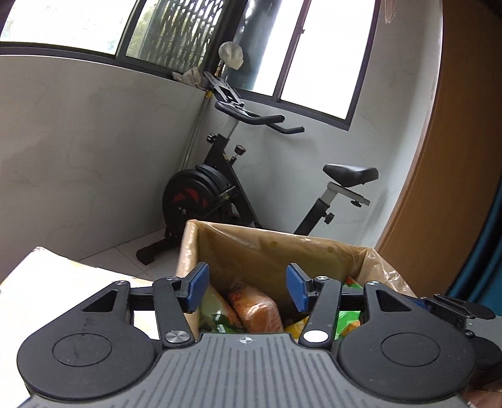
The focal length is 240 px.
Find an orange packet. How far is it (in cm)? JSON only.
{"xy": [257, 309], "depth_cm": 24.3}
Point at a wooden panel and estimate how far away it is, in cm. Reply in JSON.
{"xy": [439, 157], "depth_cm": 48.3}
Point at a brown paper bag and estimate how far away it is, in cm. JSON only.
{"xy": [282, 248], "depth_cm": 30.4}
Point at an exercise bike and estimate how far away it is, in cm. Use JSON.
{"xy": [220, 188], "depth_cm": 115.6}
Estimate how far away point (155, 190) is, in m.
1.362
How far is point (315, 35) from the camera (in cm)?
117.9
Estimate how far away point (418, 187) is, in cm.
52.8
